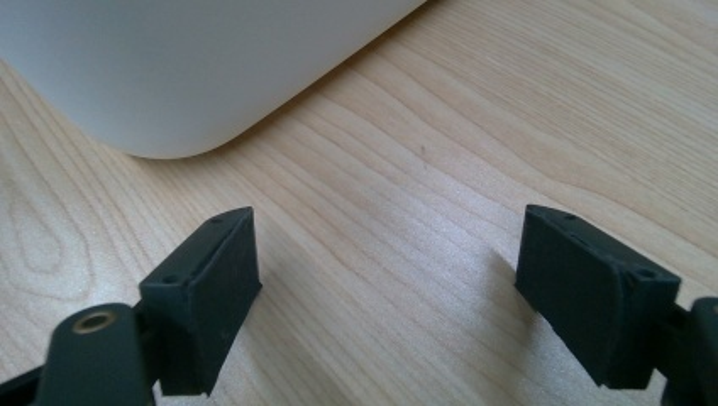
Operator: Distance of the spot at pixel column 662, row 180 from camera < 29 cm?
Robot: Yes.
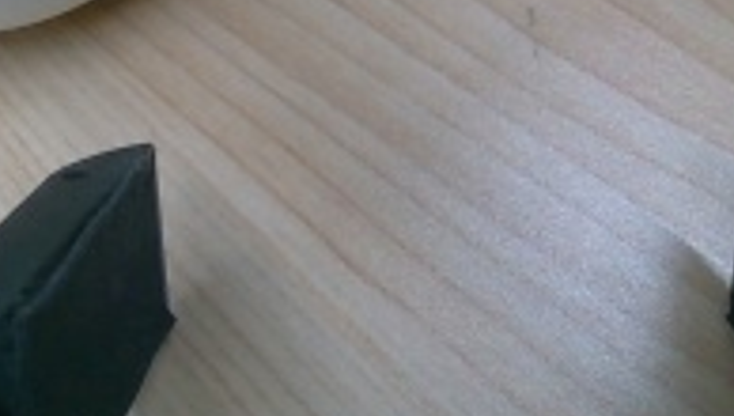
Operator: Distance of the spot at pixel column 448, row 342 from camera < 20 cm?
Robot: Yes.
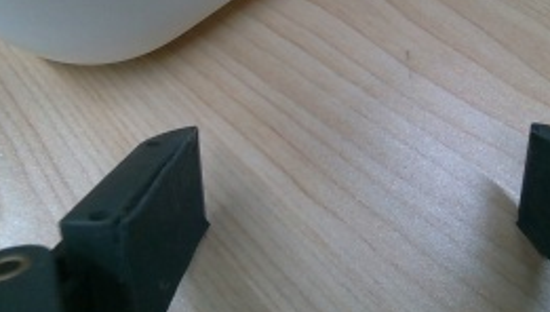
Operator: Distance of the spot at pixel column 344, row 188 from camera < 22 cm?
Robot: Yes.
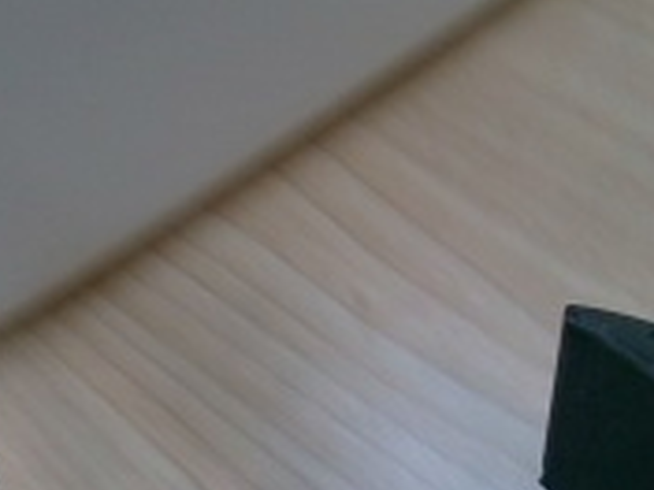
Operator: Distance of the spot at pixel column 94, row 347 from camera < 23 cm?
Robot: Yes.
